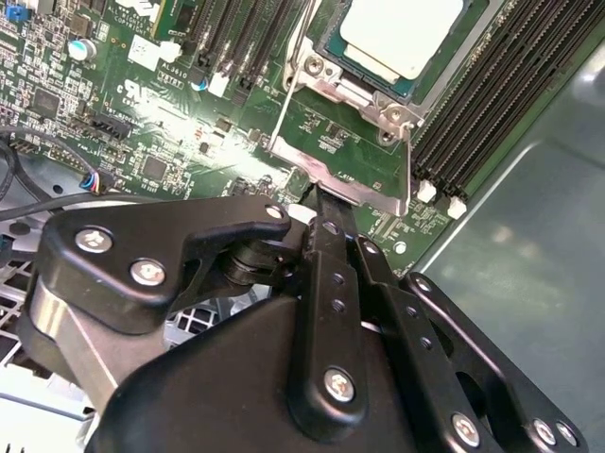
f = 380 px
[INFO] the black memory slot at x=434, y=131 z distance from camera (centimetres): 19
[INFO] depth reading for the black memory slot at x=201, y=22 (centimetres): 16
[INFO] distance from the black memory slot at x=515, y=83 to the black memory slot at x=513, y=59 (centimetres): 1
